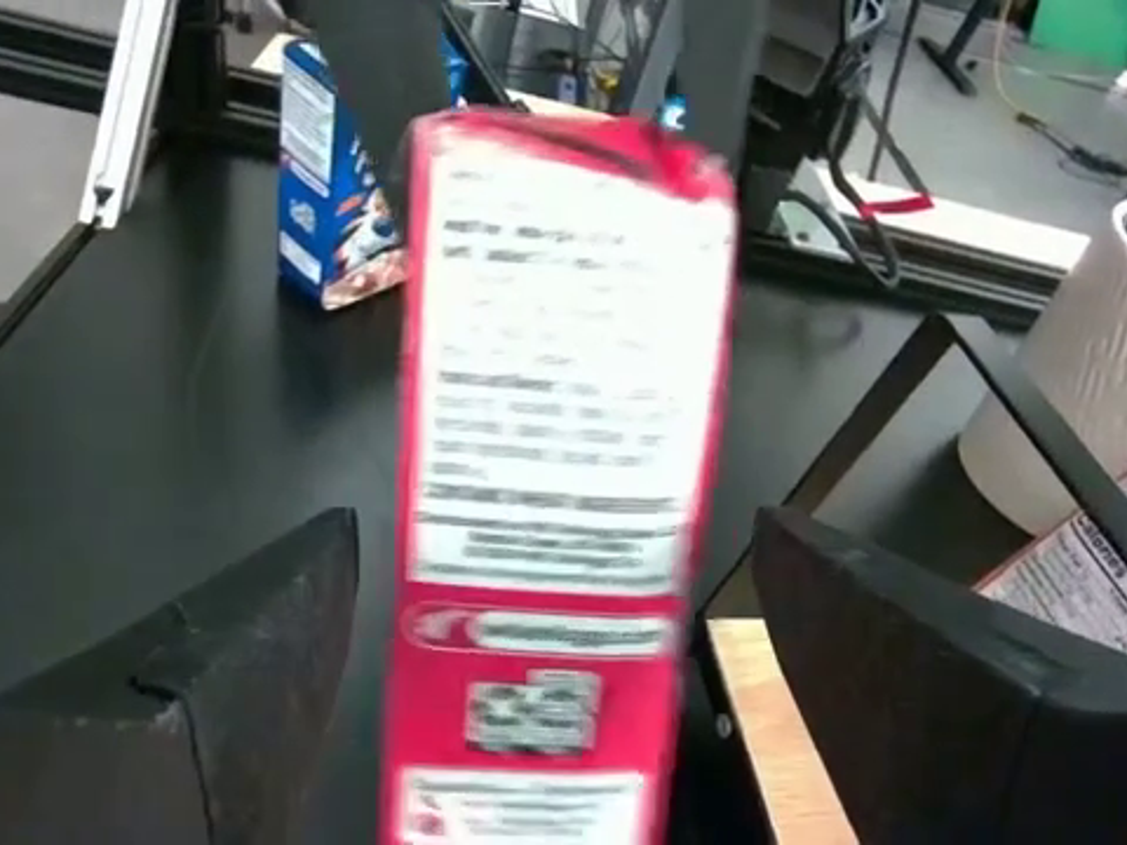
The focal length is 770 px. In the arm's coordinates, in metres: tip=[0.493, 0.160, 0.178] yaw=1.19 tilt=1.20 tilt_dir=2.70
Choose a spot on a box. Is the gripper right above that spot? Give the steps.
Box: at (555, 447)
Spot straight below the gripper: (577, 551)
Gap right in the picture ≈ -0.008 m
Gap up in the picture ≈ -0.001 m
Picture right, in the arm's axes = (cos(yaw), sin(yaw)) = (cos(1.19), sin(1.19)) = (0.372, 0.928)
Picture up, in the arm's axes = (-sin(yaw), cos(yaw)) = (-0.928, 0.372)
Move = gap right × picture right + gap up × picture up = -0.008 × (0.372, 0.928) + (-0.001) × (-0.928, 0.372) = (-0.002, -0.008) m
New position = tip + move = (0.493, 0.160) + (-0.002, -0.008) = (0.491, 0.152) m
Length of the move = √((-0.002)² + (-0.008)²) = 0.008 m
Lined up (within 0.02 m)? 0.008 < 0.02, so yes
